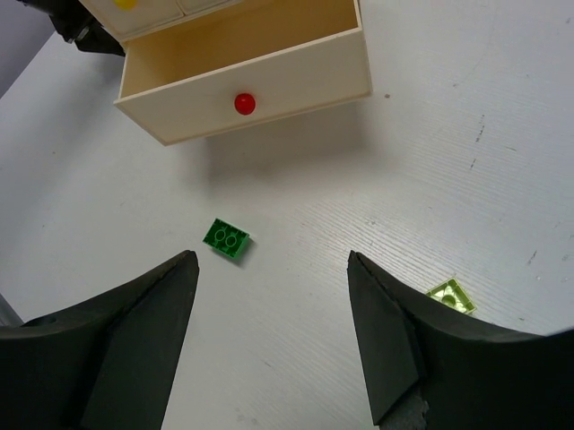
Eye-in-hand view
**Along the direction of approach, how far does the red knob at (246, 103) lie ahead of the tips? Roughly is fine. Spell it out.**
Twenty centimetres

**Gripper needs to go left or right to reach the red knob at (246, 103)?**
Left

